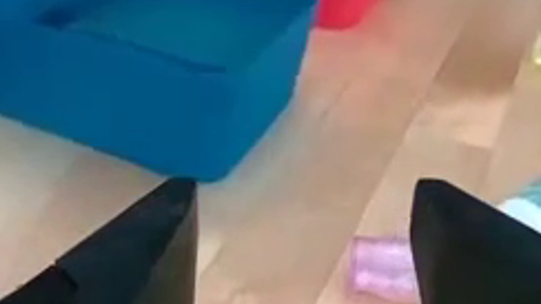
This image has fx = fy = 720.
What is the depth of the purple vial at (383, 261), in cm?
30.0
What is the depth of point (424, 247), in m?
0.10
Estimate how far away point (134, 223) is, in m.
0.09
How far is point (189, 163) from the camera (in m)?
0.35
